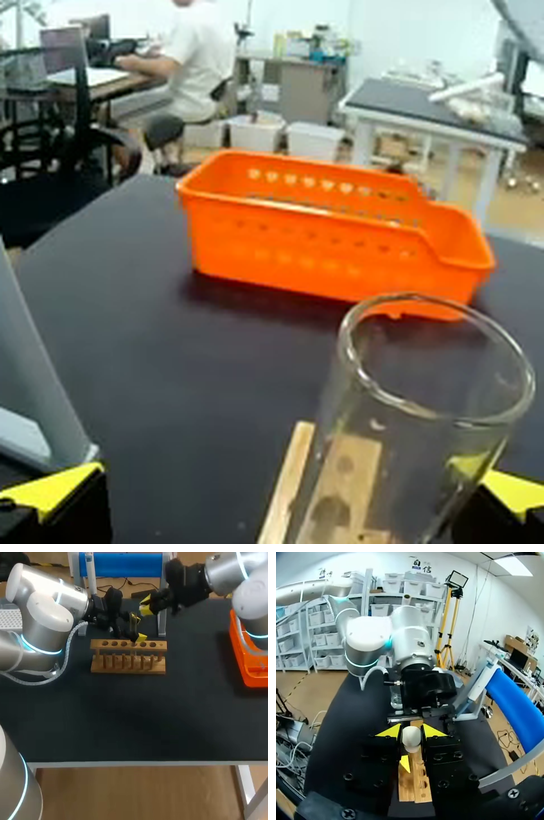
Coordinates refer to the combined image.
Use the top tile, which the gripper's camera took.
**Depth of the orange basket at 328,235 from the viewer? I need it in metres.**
0.406 metres.

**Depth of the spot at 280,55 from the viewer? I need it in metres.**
3.693 metres.

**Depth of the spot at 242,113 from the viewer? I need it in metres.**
3.925 metres.

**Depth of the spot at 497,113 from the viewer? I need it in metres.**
1.755 metres.

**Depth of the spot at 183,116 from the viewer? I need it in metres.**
2.365 metres.

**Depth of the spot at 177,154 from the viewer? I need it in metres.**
2.888 metres.

